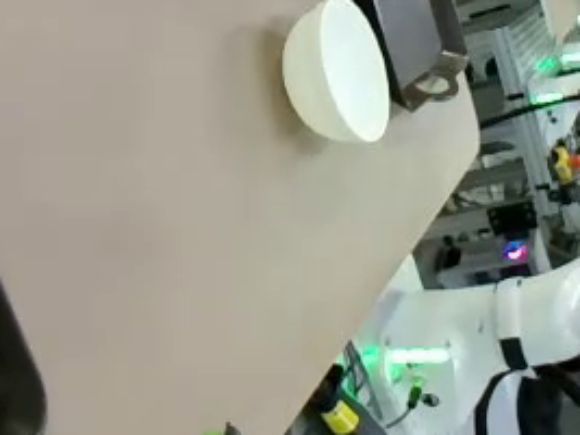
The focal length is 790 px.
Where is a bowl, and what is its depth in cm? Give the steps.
Location: (331, 59)
Edges: (314, 10), (358, 142)
Apparent size = √((358 - 314)² + (142 - 10)²) = 139 px
Physical size ≈ 10.4 cm
Depth = focal length · physical size / apparent size = 790 · 10.4 / 139 = 59.1 cm
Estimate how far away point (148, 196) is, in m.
0.442
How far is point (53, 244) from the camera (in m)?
0.362
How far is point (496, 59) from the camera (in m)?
2.641
